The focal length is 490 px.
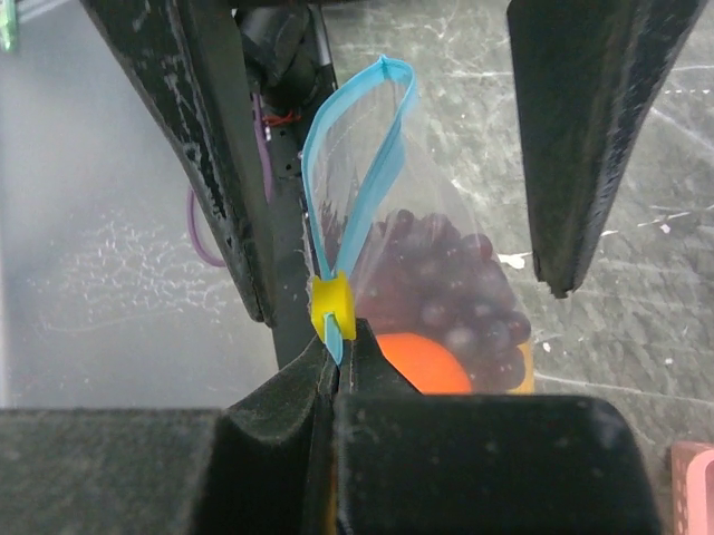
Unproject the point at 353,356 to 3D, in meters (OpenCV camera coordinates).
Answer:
(-0.001, 0.019, 0.106)

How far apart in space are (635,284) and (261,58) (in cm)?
37.0

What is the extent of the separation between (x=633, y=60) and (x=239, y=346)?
472 mm

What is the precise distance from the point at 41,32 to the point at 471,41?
59.3cm

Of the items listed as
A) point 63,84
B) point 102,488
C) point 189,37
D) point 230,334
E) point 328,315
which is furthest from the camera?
point 63,84

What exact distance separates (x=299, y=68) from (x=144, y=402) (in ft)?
1.276

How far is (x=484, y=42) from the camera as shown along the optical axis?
0.480 meters

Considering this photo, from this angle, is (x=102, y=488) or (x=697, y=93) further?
(x=697, y=93)

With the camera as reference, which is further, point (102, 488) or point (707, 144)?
point (707, 144)

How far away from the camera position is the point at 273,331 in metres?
0.494

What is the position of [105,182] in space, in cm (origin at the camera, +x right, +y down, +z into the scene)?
(-30.8, -10.5, 59.6)

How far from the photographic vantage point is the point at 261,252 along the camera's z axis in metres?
0.100

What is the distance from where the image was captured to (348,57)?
1.723 feet

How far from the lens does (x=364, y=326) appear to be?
13.2 cm

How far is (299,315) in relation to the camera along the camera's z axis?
488 mm

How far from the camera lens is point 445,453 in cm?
3.2

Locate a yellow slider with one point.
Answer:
[334,300]

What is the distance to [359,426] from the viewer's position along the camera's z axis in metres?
0.033
